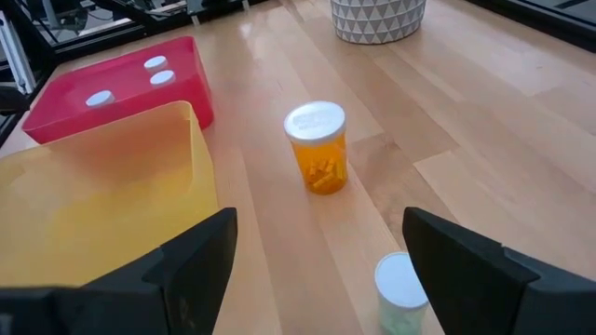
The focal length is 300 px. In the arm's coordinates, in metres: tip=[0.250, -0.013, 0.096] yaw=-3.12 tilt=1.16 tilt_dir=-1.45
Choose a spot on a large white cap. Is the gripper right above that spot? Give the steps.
Large white cap: at (400, 288)
Spot straight below the gripper: (351, 318)
Gap right in the picture: about 0.026 m
Gap up in the picture: about -0.011 m, ignoring height (the point only appears above the landing spot because of the viewpoint)
Picture right, in the arm's axes = (cos(yaw), sin(yaw)) = (cos(-3.12), sin(-3.12)) = (-1.000, -0.022)
Picture up, in the arm's axes = (-sin(yaw), cos(yaw)) = (0.022, -1.000)
Move = gap right * picture right + gap up * picture up = 0.026 * (-1.000, -0.022) + (-0.011) * (0.022, -1.000) = (-0.026, 0.010) m
New position = tip + move = (0.250, -0.013) + (-0.026, 0.010) = (0.224, -0.003) m
Length of the move = sqrt((-0.026)^2 + 0.010^2) = 0.028 m
Lined up (within 0.02 m)? 0.028 >= 0.02, so no
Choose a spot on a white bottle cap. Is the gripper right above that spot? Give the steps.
White bottle cap: at (164, 77)
Spot straight below the gripper: (351, 318)
Gap right in the picture: about -0.166 m
Gap up in the picture: about 0.233 m
Picture right, in the arm's axes = (cos(yaw), sin(yaw)) = (cos(-3.12), sin(-3.12)) = (-1.000, -0.022)
Picture up, in the arm's axes = (-sin(yaw), cos(yaw)) = (0.022, -1.000)
Move = gap right * picture right + gap up * picture up = -0.166 * (-1.000, -0.022) + 0.233 * (0.022, -1.000) = (0.171, -0.229) m
New position = tip + move = (0.250, -0.013) + (0.171, -0.229) = (0.421, -0.242) m
Length of the move = sqrt(0.171^2 + (-0.229)^2) = 0.286 m
Lined up (within 0.02 m)? 0.286 >= 0.02, so no
